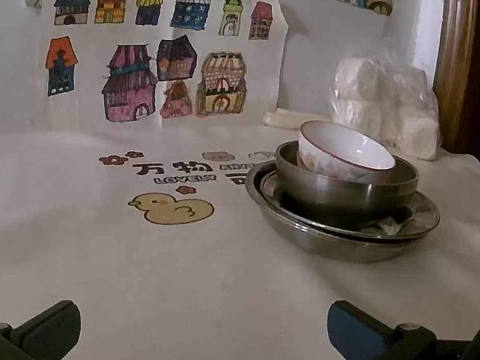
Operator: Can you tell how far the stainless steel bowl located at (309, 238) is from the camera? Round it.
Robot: 11 inches.
